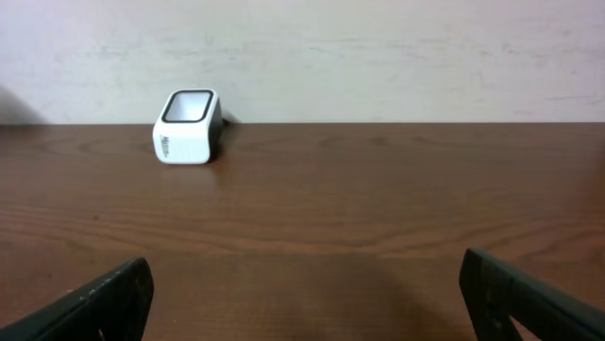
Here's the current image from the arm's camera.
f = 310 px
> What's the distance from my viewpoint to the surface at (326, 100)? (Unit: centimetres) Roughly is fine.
That's 58 centimetres.
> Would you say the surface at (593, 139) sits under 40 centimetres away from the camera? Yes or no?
No.
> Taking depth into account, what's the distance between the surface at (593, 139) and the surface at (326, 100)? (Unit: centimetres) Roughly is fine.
I get 46 centimetres.
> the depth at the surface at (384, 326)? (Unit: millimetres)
It's about 249 millimetres away.
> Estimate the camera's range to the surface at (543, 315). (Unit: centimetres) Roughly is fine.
Approximately 7 centimetres.
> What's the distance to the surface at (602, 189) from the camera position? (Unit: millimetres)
The surface at (602, 189) sits about 396 millimetres away.
